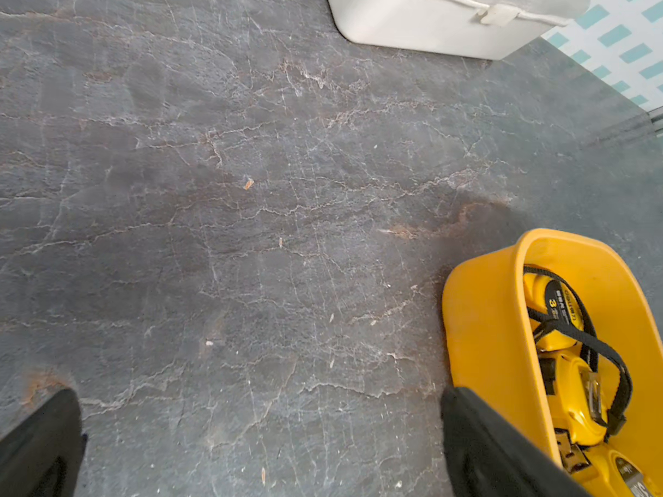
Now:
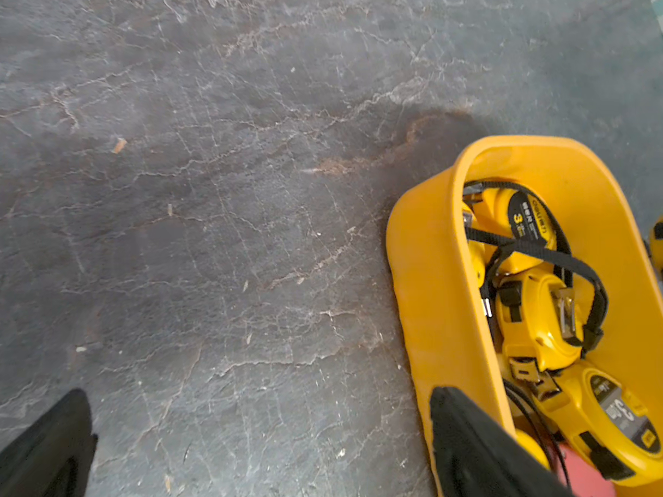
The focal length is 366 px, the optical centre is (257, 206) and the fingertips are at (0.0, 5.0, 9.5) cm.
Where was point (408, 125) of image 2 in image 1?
[460, 207]
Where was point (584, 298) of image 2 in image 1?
[608, 385]
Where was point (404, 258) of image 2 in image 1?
[461, 318]
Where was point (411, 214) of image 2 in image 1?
[469, 281]
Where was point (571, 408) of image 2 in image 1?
[599, 482]
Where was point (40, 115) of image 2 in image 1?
[197, 150]
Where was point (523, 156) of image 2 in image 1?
[556, 251]
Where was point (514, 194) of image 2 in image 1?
[550, 282]
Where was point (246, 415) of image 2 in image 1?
[326, 430]
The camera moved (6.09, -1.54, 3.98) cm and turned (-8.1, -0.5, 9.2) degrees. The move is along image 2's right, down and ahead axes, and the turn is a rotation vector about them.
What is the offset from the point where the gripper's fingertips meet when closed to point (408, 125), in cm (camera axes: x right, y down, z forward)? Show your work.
Same point in image 1: (460, 207)
Lens distortion: small
With the camera's turn undone = (460, 207) rotated by (8.1, 0.5, -9.2) degrees = (461, 121)
Parallax in x = 461 - 408 = 53 px
Pixels from centre = 461 - 257 = 204 px
Depth = (focal length × move right - pixels from centre × move ahead) / parallax = (366 × 6.09 - 204 × 3.98) / 53 = (2228.94 - 811.92) / 53 = 1417.02 / 53 = 26.7 cm
Right of the camera ≈ 11.0 cm
Down from the camera ≈ -5.6 cm
Offset = (right, down, depth) - fingertips = (11.0, -5.6, 26.7) - (0.0, 5.0, 9.5) = (11.0, -10.6, 17.2) cm
Between the fingers? no
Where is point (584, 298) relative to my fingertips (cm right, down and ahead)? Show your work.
Same point in image 1: (608, 385)
Lens distortion: small
With the camera's turn undone = (608, 385) rotated by (8.1, 0.5, -9.2) degrees = (617, 271)
Parallax in x = 617 - 584 = 33 px
Pixels from centre = 617 - 257 = 360 px
Depth = (focal length × move right - pixels from centre × move ahead) / parallax = (366 × 6.09 - 360 × 3.98) / 33 = (2228.94 - 1432.8) / 33 = 796.14 / 33 = 24.1 cm
Right of the camera ≈ 21.5 cm
Down from the camera ≈ 5.8 cm
Offset = (right, down, depth) - fingertips = (21.5, 5.8, 24.1) - (0.0, 5.0, 9.5) = (21.5, 0.8, 14.6) cm
Between the fingers? no
